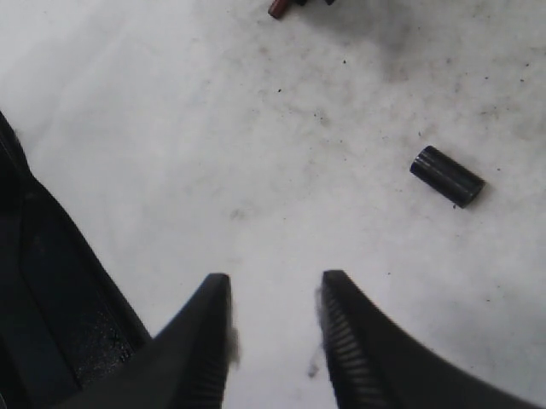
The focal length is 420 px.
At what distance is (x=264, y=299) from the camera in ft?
0.904

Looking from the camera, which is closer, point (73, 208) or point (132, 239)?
point (132, 239)

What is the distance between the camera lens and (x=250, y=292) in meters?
0.281

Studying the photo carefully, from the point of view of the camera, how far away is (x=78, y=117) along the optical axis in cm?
38.0

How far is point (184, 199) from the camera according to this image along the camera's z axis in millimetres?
314

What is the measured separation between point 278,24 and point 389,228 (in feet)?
0.516

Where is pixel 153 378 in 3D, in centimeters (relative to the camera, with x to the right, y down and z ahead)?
(-2.0, 3.1, 6.8)

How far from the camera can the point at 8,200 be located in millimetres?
408

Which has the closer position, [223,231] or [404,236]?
[404,236]

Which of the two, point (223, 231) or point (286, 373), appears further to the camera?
point (223, 231)

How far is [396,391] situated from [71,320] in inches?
13.70

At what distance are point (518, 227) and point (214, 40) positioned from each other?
0.235 meters

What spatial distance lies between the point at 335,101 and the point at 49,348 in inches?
12.16

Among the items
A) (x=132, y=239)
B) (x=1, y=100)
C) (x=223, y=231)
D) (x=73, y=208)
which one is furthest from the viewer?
(x=1, y=100)

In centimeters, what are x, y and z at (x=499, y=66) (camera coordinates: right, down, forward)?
(11.8, -6.3, 22.2)

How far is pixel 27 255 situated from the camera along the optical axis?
386 mm

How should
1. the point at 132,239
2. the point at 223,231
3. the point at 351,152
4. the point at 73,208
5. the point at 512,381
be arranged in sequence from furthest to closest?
the point at 73,208 → the point at 132,239 → the point at 223,231 → the point at 351,152 → the point at 512,381

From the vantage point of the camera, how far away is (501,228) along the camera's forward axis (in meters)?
0.215

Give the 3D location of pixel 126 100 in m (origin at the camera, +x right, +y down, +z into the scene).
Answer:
(-0.125, -0.072, 0.352)

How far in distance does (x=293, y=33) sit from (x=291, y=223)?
0.128 metres

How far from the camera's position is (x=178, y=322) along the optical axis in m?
0.088

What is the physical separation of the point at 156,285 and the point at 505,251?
0.776 feet

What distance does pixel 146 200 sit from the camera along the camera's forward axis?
1.091 ft
